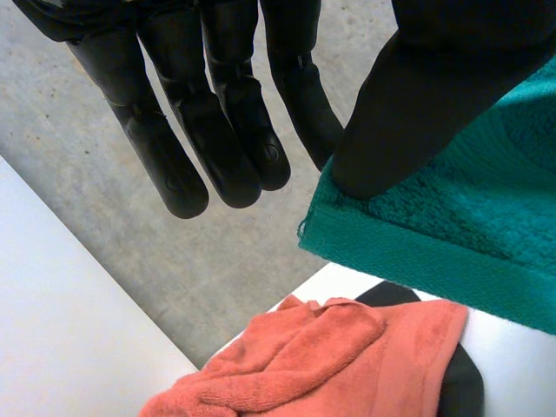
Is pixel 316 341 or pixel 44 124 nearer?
pixel 316 341

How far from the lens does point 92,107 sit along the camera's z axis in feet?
2.081

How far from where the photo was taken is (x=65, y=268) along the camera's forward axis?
0.590 m

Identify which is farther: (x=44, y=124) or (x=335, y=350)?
(x=44, y=124)

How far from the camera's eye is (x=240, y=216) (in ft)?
2.250

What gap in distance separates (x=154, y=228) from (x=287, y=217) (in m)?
0.267

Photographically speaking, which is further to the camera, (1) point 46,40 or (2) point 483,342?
(1) point 46,40

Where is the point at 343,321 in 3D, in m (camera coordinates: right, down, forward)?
(0.075, 0.128, 0.396)

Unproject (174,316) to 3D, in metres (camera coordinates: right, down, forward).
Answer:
(-0.216, 0.217, 0.700)

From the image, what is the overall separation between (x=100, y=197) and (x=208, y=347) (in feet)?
1.226

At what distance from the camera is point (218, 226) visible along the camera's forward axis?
0.684 m

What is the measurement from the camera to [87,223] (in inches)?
26.01

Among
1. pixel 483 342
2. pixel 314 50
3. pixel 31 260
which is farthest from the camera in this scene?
pixel 314 50

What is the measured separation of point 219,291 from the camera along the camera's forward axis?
702mm

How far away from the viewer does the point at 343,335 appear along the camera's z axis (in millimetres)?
382

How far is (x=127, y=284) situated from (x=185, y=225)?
0.169m

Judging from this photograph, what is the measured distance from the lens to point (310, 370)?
36.0 cm

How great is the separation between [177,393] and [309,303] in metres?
0.231

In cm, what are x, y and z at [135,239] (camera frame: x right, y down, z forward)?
(-28.3, 5.5, 67.3)

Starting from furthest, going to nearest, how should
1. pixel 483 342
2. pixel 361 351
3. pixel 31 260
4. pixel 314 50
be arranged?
pixel 314 50 > pixel 31 260 > pixel 361 351 > pixel 483 342

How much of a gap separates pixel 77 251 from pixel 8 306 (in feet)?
0.557

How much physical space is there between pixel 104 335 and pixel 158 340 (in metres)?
0.120

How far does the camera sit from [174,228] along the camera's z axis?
2.220 feet
